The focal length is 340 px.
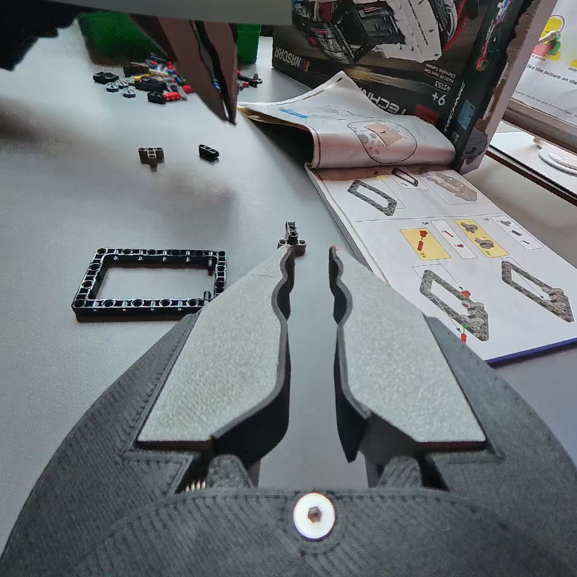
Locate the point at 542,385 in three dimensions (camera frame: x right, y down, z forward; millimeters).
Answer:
(165, 63, 209)

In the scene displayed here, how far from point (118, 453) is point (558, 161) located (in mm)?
628

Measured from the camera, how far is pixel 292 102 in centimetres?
51.9

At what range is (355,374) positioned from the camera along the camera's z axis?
0.253 ft

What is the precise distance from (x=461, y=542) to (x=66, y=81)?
61.8cm

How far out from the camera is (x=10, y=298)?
22.0 centimetres

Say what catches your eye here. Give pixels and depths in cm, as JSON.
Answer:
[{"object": "open instruction booklet", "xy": [456, 249], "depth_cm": 29.6}, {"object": "green bin", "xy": [105, 34], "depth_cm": 54.5}]

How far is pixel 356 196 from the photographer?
0.339 m

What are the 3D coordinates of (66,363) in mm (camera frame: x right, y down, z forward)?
(-118, 40, 194)

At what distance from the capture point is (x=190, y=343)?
3.45 inches

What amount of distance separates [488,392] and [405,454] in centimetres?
2.4

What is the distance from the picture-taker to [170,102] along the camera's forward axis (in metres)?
0.465

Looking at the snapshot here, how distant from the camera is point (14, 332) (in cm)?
20.4

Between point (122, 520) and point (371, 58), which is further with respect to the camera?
point (371, 58)

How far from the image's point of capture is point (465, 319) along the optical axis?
0.774 ft

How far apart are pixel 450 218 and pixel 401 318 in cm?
28.5

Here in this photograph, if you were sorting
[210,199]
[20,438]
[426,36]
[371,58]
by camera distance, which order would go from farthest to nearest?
1. [371,58]
2. [426,36]
3. [210,199]
4. [20,438]
